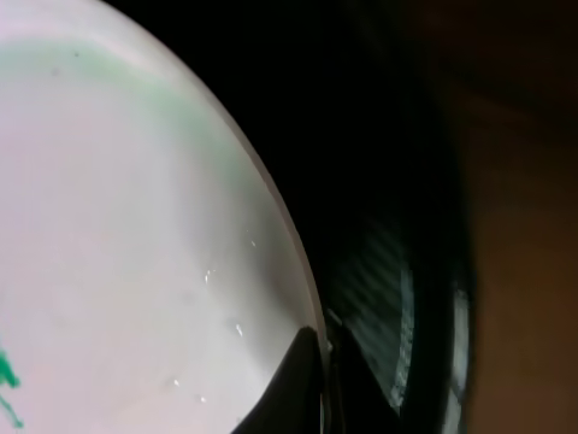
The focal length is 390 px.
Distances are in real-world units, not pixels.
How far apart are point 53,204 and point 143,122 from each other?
4.3 centimetres

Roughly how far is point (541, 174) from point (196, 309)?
0.119m

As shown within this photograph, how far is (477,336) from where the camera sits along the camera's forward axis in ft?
0.438

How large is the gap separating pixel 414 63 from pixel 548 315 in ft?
0.319

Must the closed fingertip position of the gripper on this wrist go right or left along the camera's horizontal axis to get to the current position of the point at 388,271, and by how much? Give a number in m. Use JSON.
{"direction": "right", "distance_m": 0.027}

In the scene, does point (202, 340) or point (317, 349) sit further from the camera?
point (202, 340)

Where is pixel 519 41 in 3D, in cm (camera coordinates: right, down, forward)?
(6.9, -5.3, 11.1)

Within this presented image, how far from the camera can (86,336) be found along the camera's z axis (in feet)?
0.460

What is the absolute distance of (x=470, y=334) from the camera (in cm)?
13.4

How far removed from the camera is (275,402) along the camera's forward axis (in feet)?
0.201

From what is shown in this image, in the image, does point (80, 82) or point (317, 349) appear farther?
point (80, 82)

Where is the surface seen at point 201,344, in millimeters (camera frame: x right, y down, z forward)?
(-28, 41, 129)

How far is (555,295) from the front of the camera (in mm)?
127

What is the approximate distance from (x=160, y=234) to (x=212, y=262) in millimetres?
19

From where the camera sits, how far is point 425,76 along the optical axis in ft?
0.381

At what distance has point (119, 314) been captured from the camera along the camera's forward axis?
0.136 meters

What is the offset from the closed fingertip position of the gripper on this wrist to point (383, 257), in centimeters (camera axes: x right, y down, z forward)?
(2.5, -2.1, 3.6)

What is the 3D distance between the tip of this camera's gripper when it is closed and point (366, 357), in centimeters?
5.2

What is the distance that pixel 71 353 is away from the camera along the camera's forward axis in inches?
5.61

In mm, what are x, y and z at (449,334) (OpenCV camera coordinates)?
(57, 42, 134)

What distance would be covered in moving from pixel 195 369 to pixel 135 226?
5.1 cm

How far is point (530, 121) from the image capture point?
0.115 metres

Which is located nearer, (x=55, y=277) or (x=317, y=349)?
(x=317, y=349)

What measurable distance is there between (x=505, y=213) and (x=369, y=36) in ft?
0.233

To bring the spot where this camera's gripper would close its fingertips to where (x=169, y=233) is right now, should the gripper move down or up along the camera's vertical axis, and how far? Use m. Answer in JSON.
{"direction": "up", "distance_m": 0.029}
